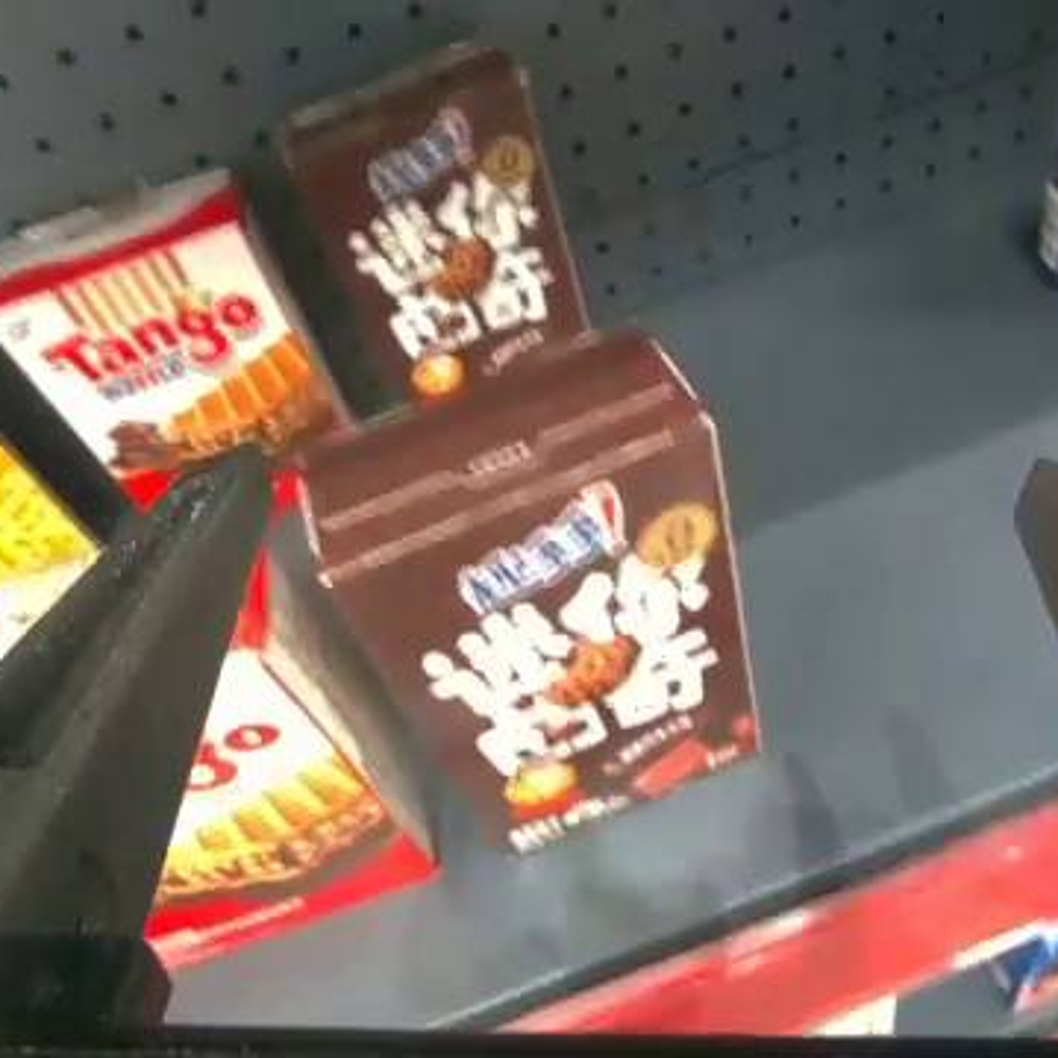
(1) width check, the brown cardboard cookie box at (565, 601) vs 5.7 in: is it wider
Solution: no
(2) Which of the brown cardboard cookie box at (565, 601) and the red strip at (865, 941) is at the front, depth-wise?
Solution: the brown cardboard cookie box
